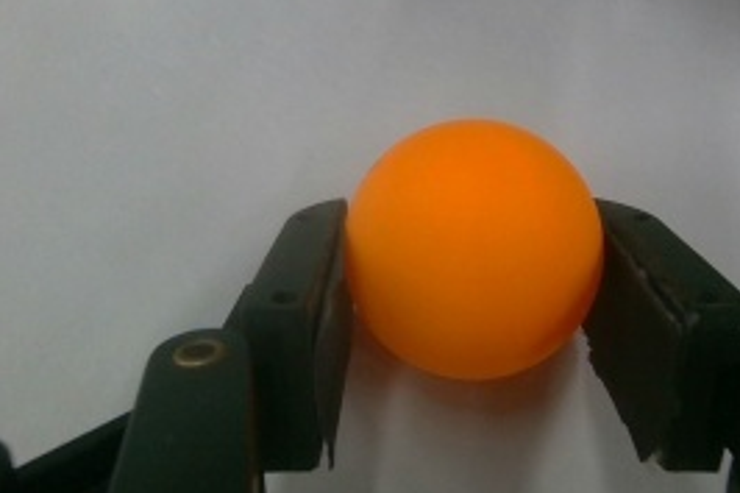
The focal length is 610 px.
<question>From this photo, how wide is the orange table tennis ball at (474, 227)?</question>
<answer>34 mm</answer>
